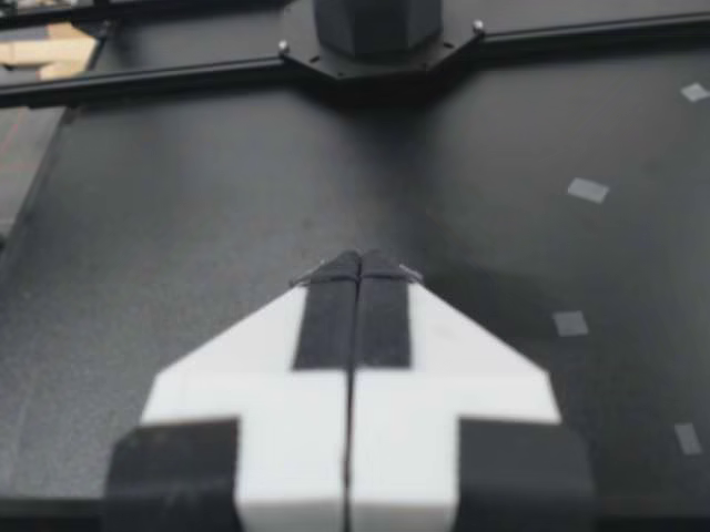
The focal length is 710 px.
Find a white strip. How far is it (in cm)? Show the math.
Position in the image: (689, 442)
Opposite edges: (683, 423), (693, 455)
Size in the image = √((693 - 683)² + (455 - 423)²) = 34 px
True size ≈ 1.9 cm
Distance = focal length × true size / size in the image = 710 × 1.9 / 34 = 39.7 cm
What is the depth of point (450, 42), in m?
0.680
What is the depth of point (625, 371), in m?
0.441
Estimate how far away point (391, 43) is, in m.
0.658
